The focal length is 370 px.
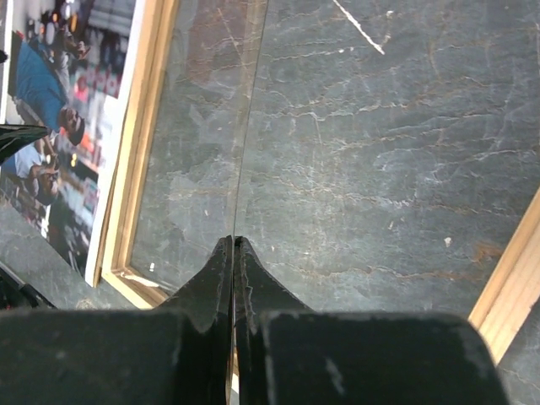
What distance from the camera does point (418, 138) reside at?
228 mm

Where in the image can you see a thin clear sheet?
(207, 126)

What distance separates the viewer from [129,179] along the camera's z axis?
0.371 metres

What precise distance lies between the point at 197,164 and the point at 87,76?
0.191m

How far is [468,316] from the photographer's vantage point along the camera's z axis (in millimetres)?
224

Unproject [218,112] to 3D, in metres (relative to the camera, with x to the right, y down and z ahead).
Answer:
(-0.044, -0.076, 0.306)

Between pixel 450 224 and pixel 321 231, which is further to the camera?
pixel 321 231

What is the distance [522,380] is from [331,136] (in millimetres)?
180

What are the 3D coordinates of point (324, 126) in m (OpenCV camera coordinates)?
(0.037, -0.053, 0.258)

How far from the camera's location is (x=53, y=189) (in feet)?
1.503

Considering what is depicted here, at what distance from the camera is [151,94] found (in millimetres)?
338

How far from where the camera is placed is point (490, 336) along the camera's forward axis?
204 millimetres

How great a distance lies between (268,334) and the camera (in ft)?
0.106

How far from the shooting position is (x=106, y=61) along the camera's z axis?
371mm

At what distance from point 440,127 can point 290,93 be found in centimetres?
10.3

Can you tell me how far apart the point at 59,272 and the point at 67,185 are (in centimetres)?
13.2

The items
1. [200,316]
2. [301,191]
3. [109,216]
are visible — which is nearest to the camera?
[200,316]

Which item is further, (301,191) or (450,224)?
(301,191)
